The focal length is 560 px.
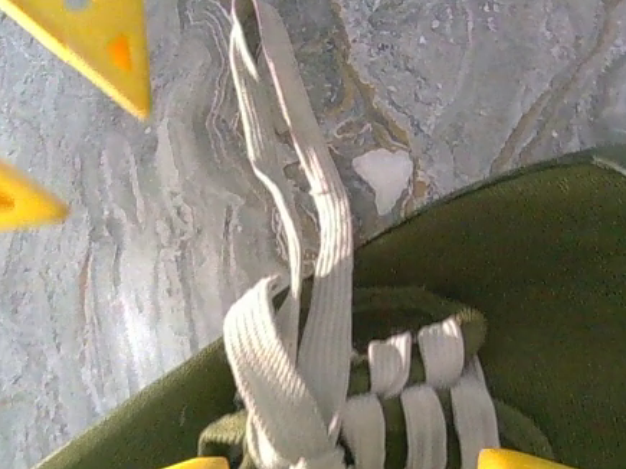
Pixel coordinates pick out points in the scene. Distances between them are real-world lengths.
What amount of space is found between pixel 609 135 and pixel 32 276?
20.3 centimetres

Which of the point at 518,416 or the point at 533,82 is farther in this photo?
the point at 533,82

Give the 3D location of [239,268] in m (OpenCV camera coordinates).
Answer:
(-0.024, 0.011, 0.189)

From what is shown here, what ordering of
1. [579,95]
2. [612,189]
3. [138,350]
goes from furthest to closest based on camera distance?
1. [138,350]
2. [579,95]
3. [612,189]

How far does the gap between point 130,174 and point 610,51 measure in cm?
16.6

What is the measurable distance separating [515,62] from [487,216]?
0.224ft

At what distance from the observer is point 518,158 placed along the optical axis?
172 mm

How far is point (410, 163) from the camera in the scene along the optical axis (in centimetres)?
18.1

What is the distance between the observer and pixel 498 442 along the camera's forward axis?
10.5 centimetres

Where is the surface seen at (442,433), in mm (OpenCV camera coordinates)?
(25, 39, 106)

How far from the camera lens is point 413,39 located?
0.190m

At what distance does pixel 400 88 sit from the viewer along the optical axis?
0.614 feet

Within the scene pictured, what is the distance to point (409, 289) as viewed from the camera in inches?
5.53

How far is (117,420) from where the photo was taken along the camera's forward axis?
0.473 feet

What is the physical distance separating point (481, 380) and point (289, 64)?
0.435 feet

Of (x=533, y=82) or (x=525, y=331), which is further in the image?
(x=533, y=82)

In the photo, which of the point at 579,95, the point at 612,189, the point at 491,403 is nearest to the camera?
the point at 491,403

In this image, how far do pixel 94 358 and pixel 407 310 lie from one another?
11.9 cm

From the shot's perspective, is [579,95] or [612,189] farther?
[579,95]

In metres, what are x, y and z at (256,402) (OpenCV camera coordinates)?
(-0.010, 0.031, 0.103)

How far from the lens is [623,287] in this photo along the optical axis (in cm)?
12.5

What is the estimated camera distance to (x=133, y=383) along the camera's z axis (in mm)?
191

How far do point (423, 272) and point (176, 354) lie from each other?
93mm
